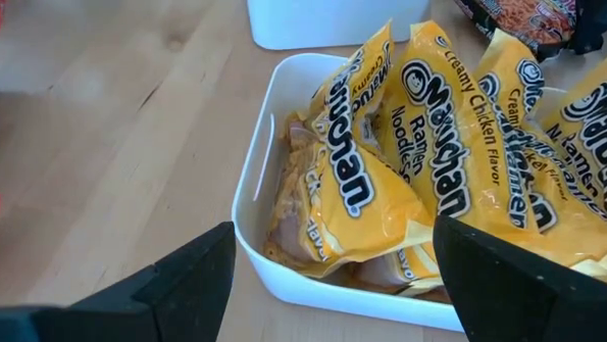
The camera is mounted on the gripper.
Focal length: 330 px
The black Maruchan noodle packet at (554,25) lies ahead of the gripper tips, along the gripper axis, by 28 cm.
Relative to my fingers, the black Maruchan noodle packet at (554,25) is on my right.
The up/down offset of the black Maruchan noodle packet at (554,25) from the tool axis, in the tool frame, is 9 cm up.
